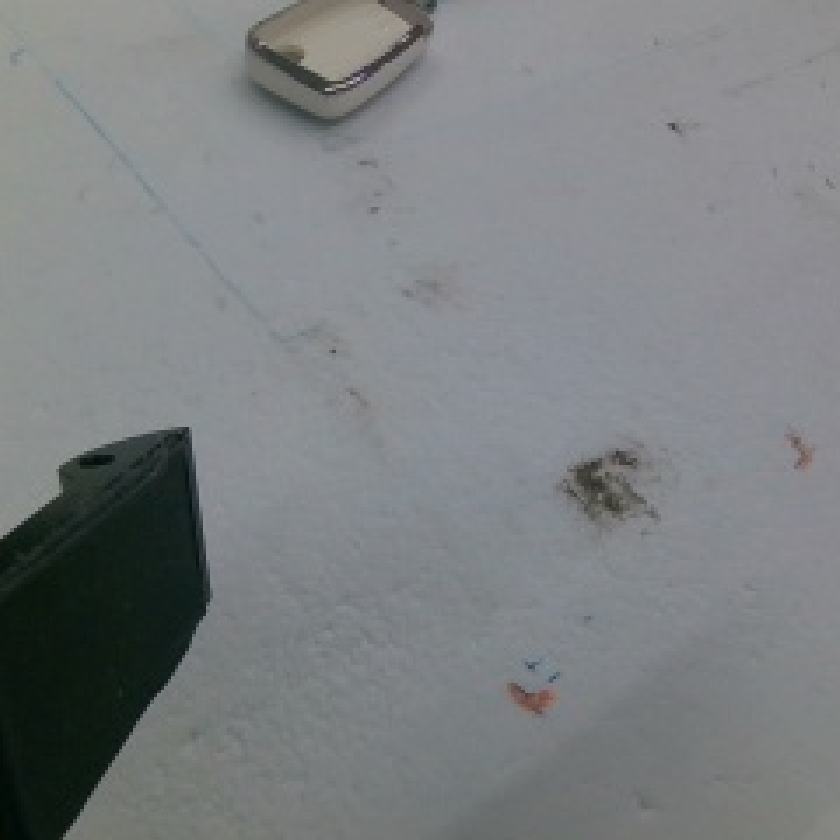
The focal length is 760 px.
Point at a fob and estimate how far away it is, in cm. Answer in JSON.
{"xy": [334, 50], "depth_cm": 25.0}
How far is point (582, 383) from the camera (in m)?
0.201
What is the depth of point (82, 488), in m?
0.077
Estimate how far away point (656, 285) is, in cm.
22.7
